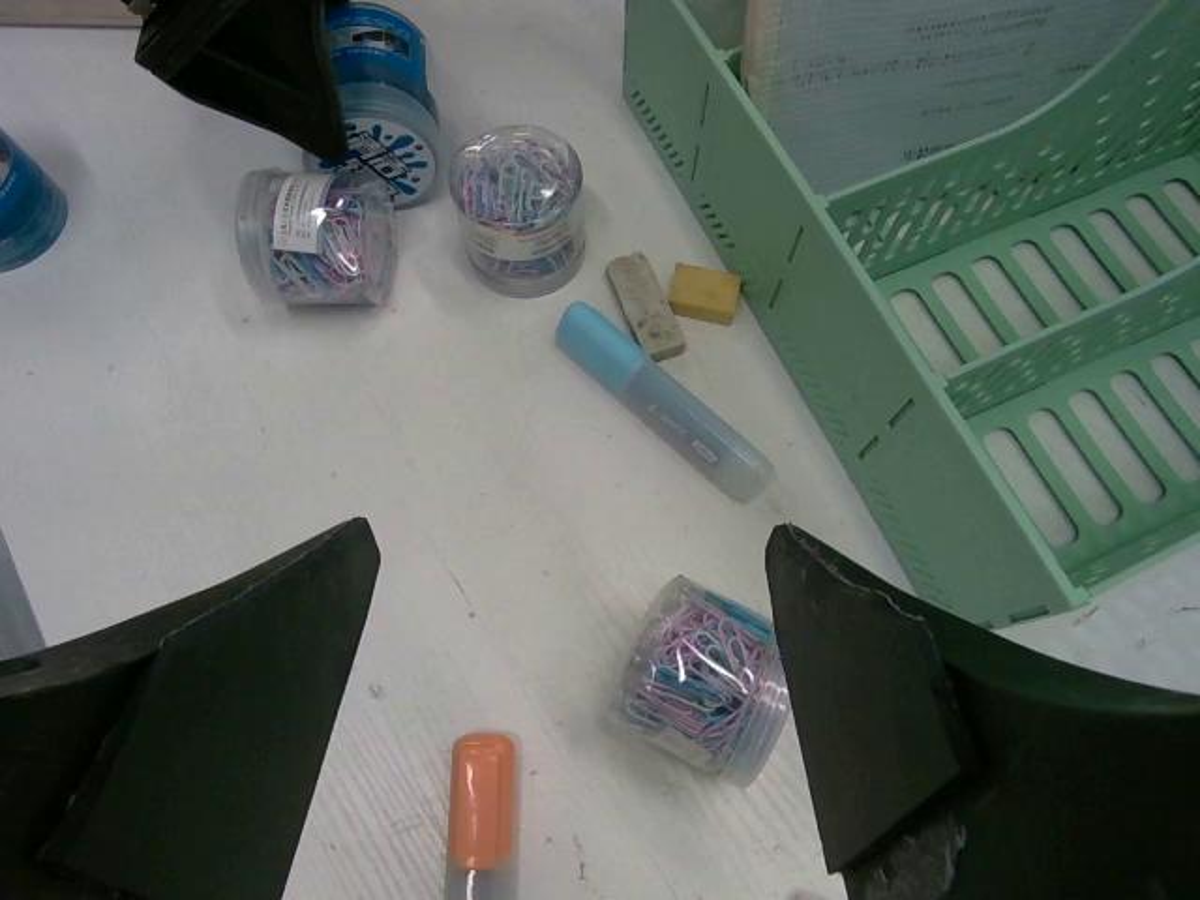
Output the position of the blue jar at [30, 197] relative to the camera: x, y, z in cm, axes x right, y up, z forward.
-27.8, 12.8, 35.4
